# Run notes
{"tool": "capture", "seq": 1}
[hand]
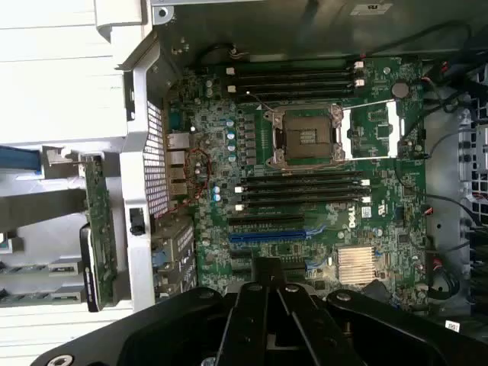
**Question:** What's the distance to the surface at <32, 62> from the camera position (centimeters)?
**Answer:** About 37.4cm

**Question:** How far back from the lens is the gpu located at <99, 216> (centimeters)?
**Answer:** About 31.8cm

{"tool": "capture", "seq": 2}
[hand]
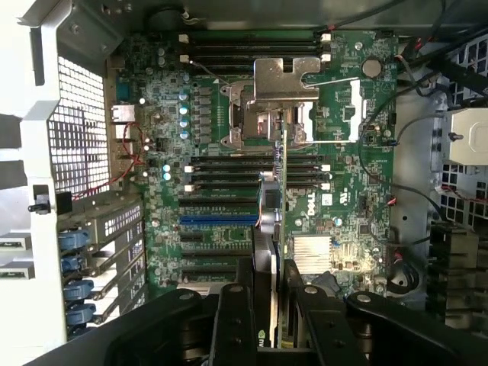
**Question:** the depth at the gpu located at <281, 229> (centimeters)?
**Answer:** About 14.5cm

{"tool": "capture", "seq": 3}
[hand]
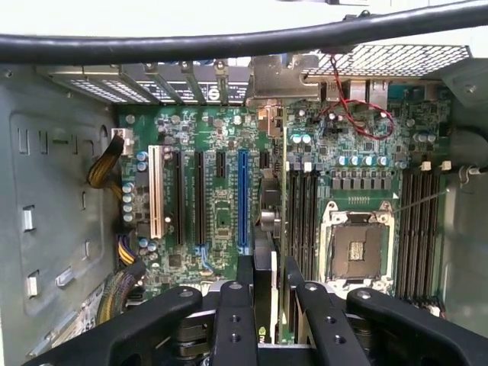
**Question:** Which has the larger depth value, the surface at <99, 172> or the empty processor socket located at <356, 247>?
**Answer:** The empty processor socket located at <356, 247>

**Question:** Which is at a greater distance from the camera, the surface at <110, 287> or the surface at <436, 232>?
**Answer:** The surface at <436, 232>

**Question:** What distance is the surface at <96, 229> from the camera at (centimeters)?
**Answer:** About 25.5cm

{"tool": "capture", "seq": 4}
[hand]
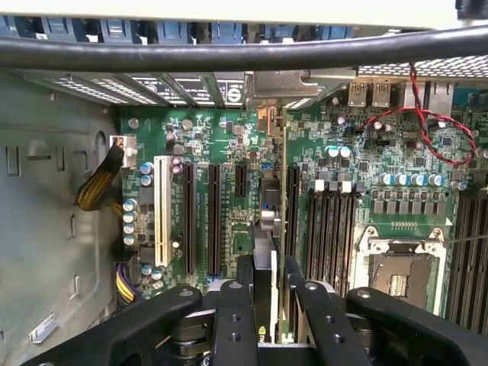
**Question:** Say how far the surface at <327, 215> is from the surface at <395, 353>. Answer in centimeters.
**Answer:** About 15.5cm

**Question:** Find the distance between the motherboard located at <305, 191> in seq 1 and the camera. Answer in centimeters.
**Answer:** About 36.2cm

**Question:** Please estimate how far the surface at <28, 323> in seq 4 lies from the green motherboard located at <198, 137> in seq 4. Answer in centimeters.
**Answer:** About 15.8cm

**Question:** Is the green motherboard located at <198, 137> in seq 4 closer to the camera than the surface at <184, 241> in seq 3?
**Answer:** Yes

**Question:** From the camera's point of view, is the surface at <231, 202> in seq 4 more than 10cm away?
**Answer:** Yes

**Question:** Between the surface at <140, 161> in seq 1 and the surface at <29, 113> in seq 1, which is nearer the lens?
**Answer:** The surface at <140, 161> in seq 1

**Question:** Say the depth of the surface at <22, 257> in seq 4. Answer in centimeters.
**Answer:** About 14.4cm

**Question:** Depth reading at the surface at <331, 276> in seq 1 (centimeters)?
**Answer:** About 37.0cm

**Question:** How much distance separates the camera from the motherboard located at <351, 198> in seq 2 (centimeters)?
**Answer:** About 34.4cm

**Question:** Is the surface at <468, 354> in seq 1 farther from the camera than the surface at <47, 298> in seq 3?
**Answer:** No

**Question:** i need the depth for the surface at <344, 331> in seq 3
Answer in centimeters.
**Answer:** About 8.0cm

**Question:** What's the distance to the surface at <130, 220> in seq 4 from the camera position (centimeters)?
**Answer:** About 23.9cm

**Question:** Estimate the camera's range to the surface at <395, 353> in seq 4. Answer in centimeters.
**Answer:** About 9.3cm

